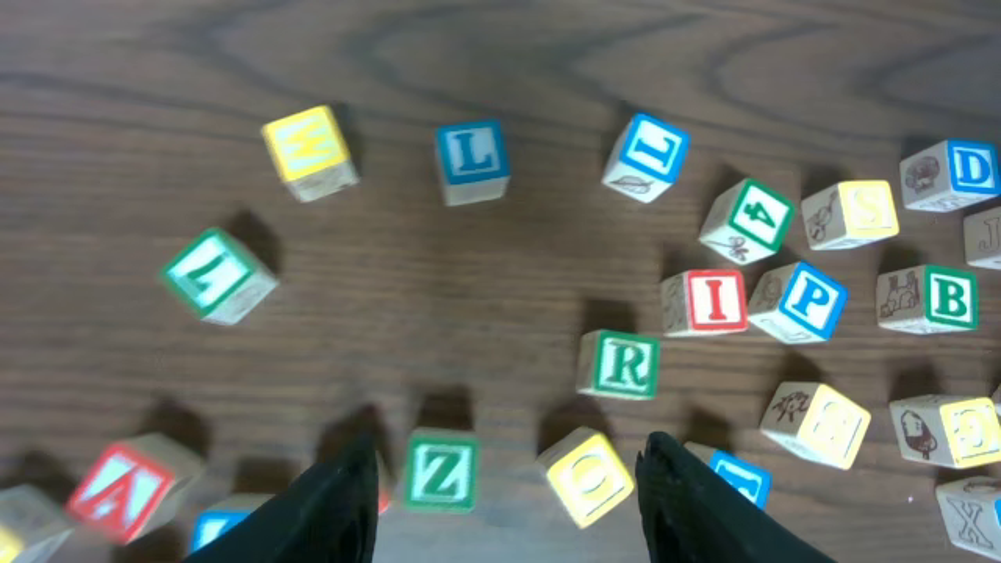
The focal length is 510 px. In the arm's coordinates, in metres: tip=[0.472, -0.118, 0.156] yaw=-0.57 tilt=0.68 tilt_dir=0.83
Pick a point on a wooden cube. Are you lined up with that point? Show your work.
Wooden cube: pixel (304, 138)
Going straight down, the gripper lands at: (458, 417)
Offset right in the image: about -0.075 m
Offset up in the image: about 0.126 m
Image right, in the arm's axes = (cos(yaw), sin(yaw)) = (cos(-0.57), sin(-0.57)) = (0.842, -0.540)
Image up, in the arm's axes = (-sin(yaw), cos(yaw)) = (0.540, 0.842)
Move = offset right * image right + offset up * image up = -0.075 * (0.842, -0.540) + 0.126 * (0.540, 0.842) = (0.005, 0.147) m
New position = tip + move = (0.472, -0.118) + (0.005, 0.147) = (0.477, 0.029) m
Distance to move = sqrt(0.005^2 + 0.147^2) = 0.147 m
Lined up (within 0.02 m)? 0.147 >= 0.02, so no
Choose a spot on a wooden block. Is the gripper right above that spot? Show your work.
Wooden block: pixel (815, 421)
Going straight down, the gripper lands at: (458, 417)
Offset right in the image: about 0.167 m
Offset up in the image: about -0.001 m
Image right, in the arm's axes = (cos(yaw), sin(yaw)) = (cos(-0.57), sin(-0.57)) = (0.842, -0.540)
Image up, in the arm's axes = (-sin(yaw), cos(yaw)) = (0.540, 0.842)
Move = offset right * image right + offset up * image up = 0.167 * (0.842, -0.540) + (-0.001) * (0.540, 0.842) = (0.140, -0.091) m
New position = tip + move = (0.472, -0.118) + (0.140, -0.091) = (0.612, -0.209) m
Distance to move = sqrt(0.140^2 + (-0.091)^2) = 0.167 m
Lined up (within 0.02 m)? 0.167 >= 0.02, so no
